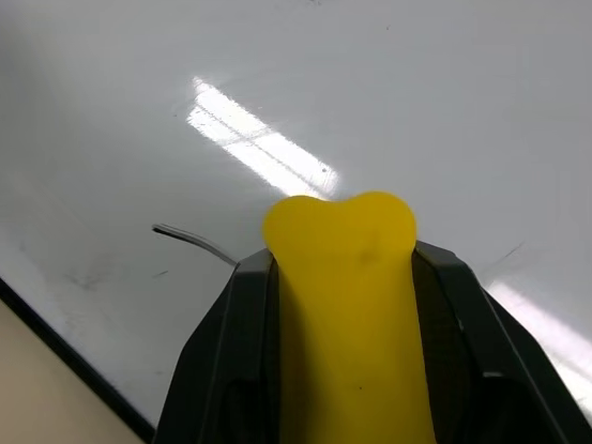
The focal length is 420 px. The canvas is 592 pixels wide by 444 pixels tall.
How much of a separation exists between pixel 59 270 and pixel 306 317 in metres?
0.081

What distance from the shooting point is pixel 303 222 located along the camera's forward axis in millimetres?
93

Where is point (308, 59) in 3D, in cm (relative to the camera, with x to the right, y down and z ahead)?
(0.4, -5.0, 13.0)

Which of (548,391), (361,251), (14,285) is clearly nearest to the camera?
(548,391)

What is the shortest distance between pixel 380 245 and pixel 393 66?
2.54 inches

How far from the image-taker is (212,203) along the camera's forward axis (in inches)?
4.82

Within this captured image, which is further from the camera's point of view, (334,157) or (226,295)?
(334,157)

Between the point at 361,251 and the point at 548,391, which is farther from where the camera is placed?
the point at 361,251

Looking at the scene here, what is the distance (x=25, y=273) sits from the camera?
0.125m

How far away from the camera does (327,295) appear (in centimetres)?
8.7

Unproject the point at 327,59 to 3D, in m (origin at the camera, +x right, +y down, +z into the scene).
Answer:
(0.010, -0.050, 0.130)

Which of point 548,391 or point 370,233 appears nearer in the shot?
point 548,391

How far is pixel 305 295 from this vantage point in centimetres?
8.8

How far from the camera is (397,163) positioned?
120 mm

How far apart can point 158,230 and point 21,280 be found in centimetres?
4.4

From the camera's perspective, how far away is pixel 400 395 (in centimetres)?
7.9

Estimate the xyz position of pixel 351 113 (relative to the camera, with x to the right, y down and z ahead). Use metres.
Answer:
(0.017, -0.032, 0.125)

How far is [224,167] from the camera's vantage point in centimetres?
12.5

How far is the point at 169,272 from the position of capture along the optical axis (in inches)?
4.67

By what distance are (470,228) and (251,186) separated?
0.203ft

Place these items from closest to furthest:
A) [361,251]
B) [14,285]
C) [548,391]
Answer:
[548,391]
[361,251]
[14,285]
